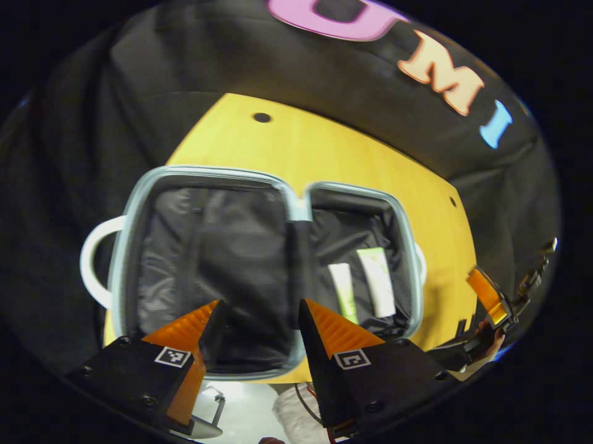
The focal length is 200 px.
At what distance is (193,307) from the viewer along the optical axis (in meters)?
0.183

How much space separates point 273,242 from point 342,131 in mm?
495

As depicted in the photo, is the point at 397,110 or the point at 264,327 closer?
the point at 264,327

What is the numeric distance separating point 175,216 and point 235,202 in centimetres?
8.6

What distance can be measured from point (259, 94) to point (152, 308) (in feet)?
2.130

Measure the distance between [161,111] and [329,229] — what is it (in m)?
0.689

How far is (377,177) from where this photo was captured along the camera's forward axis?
493mm

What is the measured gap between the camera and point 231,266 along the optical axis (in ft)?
0.731

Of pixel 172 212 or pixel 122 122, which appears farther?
pixel 122 122

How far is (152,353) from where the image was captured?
0.160 ft

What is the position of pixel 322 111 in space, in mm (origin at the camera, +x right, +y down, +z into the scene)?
(94, -389, 528)

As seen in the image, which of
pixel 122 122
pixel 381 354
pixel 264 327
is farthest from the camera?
pixel 122 122

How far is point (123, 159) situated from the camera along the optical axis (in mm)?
486

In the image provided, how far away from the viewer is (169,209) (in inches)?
8.85

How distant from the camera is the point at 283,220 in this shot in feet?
0.872

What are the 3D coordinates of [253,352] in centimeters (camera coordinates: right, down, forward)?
(-4.3, 17.5, 18.1)

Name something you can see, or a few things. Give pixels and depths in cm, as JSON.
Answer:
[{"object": "wider white tube", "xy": [377, 281], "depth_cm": 31.2}, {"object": "small light-blue suitcase", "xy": [217, 171], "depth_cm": 25.0}, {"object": "slim green-capped tube", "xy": [344, 291], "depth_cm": 29.0}]

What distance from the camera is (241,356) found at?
17.4 centimetres
